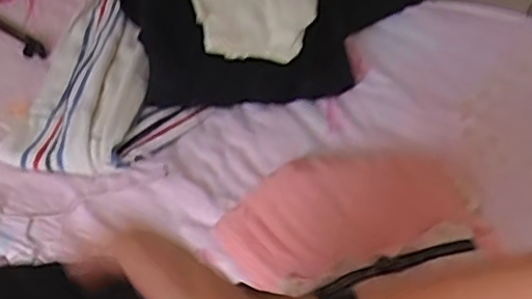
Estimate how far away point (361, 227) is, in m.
0.853
